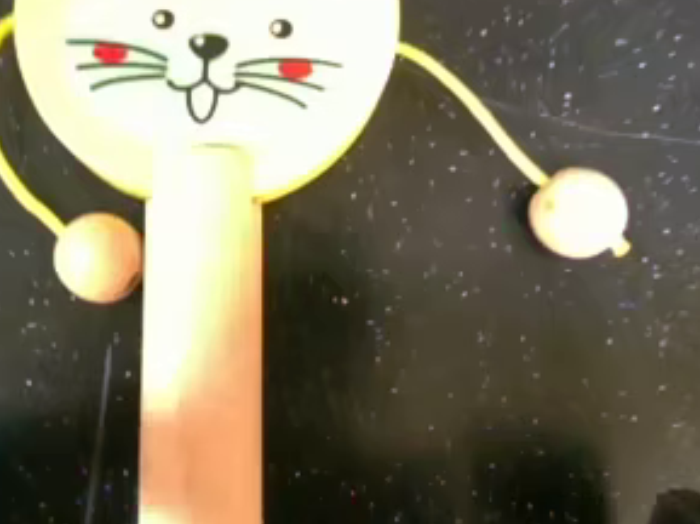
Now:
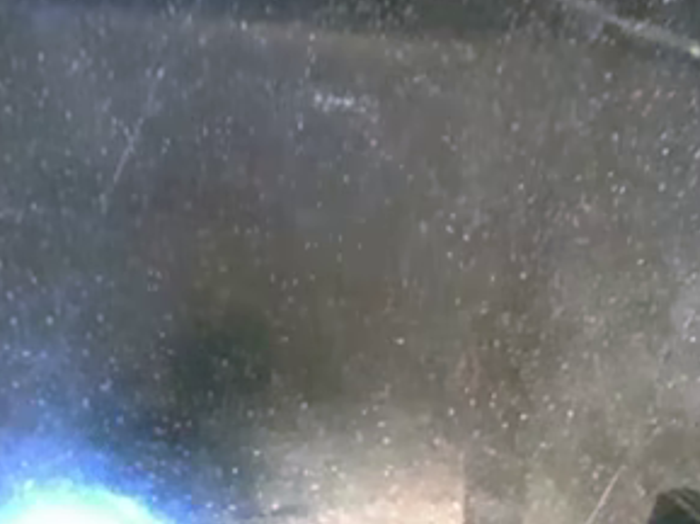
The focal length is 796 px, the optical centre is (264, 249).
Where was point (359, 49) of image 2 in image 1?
out of view
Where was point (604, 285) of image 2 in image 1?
out of view
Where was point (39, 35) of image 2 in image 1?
out of view
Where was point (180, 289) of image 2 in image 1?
out of view
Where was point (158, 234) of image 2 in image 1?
out of view
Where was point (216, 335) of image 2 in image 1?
out of view
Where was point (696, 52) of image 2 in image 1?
out of view
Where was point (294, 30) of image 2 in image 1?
out of view
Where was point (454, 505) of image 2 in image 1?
out of view
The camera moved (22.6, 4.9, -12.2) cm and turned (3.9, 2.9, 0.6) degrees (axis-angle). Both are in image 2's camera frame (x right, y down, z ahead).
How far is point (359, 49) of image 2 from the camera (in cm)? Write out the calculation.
Same point in image 1: out of view, so can't triangulate
Depth by eye ≈ 24.9 cm
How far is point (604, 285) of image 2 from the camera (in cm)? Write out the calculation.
Same point in image 1: out of view, so can't triangulate
Depth by eye ≈ 24.5 cm
